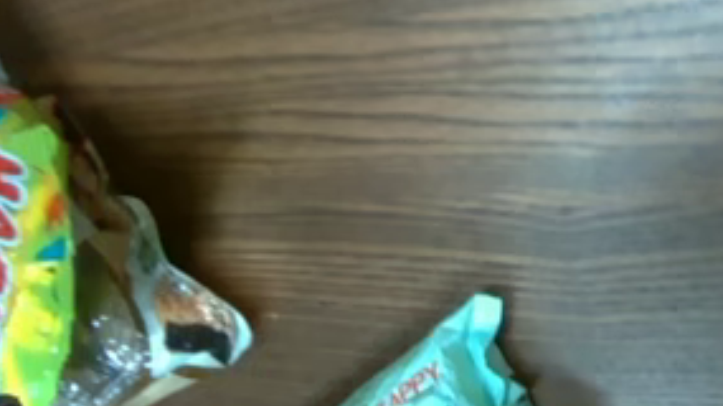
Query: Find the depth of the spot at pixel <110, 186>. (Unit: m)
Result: 0.383 m
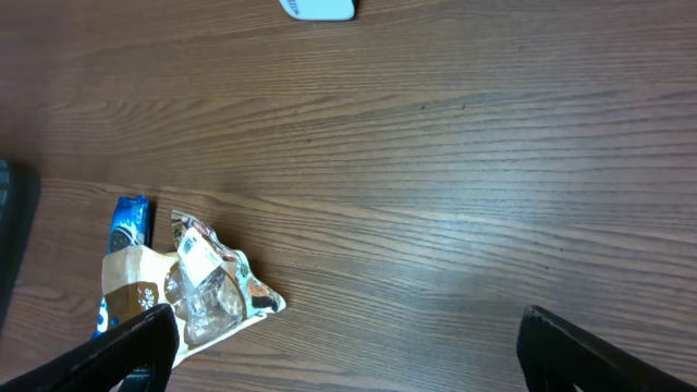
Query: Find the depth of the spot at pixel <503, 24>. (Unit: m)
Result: 0.343 m
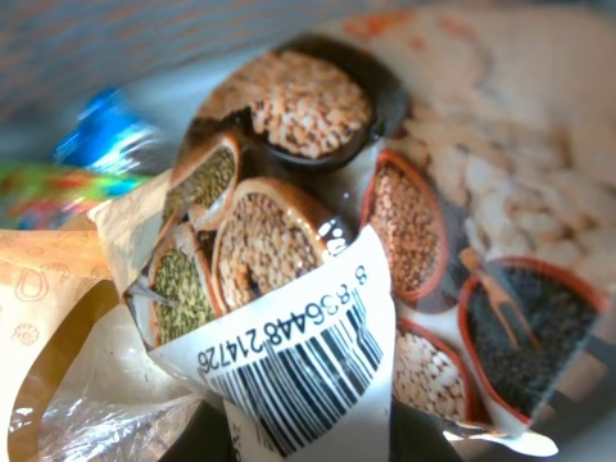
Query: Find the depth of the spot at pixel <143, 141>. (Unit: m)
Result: 0.340 m
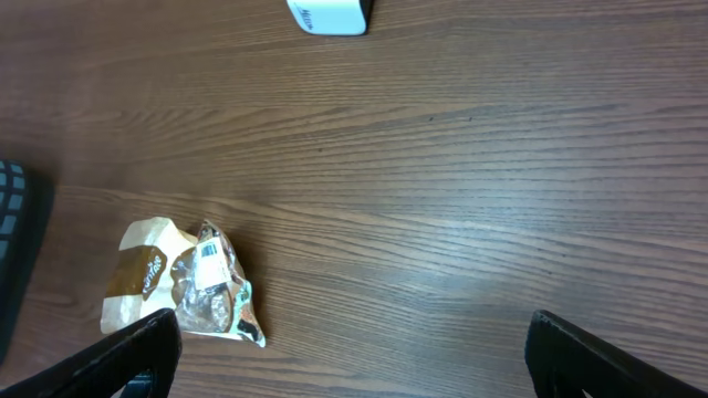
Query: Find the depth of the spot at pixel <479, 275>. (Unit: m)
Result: 0.336 m
